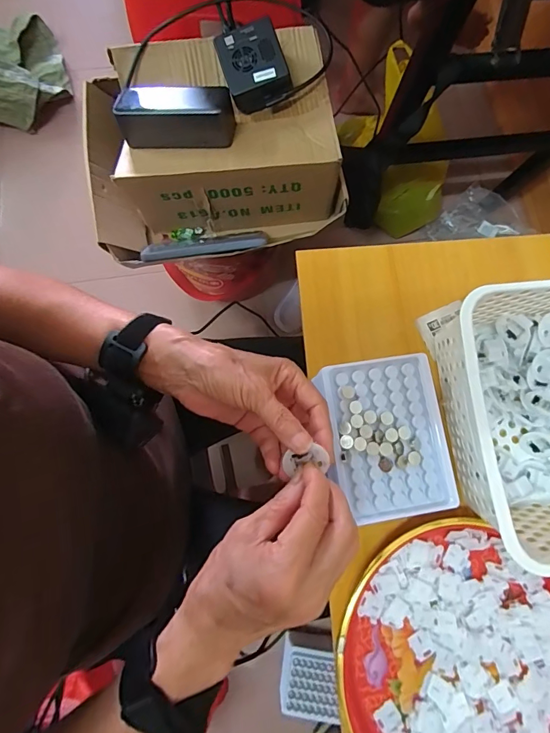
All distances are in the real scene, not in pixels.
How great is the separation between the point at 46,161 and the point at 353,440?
1046 millimetres

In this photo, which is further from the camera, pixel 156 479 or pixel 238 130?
pixel 238 130

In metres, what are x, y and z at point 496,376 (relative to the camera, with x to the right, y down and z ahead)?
(0.212, 0.005, 0.382)

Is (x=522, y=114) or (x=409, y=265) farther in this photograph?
(x=522, y=114)

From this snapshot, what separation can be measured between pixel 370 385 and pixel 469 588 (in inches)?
7.96

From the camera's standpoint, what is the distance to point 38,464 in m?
0.258

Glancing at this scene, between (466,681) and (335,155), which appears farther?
(335,155)

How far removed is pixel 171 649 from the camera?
0.909 feet

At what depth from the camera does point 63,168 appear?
977mm

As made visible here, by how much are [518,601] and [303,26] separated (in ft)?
2.190

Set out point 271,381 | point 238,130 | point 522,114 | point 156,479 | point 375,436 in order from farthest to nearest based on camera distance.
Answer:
point 522,114 > point 238,130 > point 156,479 > point 375,436 > point 271,381

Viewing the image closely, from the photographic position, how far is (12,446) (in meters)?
0.241

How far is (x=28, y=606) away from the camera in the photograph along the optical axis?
0.804 feet

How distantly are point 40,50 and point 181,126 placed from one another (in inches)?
32.29

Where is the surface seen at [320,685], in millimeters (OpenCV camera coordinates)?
(83, 520, 794)

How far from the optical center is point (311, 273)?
1.386 feet

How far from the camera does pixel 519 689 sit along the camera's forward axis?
389 mm

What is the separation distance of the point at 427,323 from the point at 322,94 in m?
0.303

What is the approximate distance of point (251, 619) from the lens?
0.256m

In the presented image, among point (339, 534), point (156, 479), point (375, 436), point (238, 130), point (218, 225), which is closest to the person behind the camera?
point (339, 534)

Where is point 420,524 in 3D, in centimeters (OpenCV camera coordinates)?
(13.3, 13.5, 38.9)

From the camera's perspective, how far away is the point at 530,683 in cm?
39.1

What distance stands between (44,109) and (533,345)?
1.135 m
